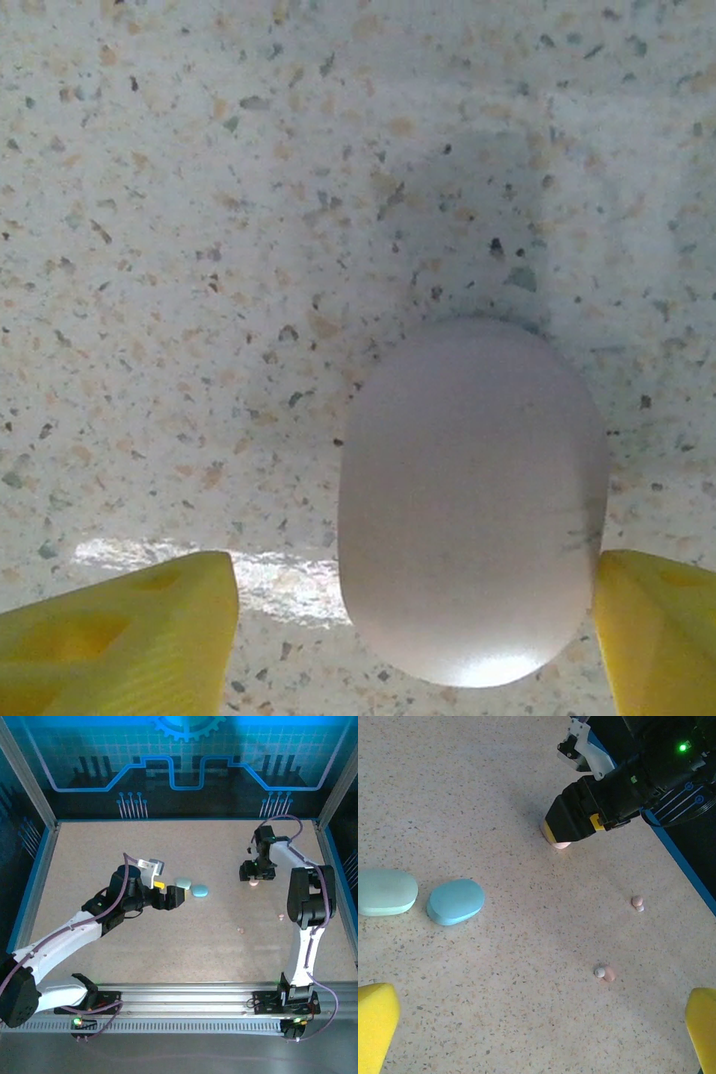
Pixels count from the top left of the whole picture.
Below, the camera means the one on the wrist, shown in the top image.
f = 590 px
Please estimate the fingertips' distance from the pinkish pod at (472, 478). 0.8 in
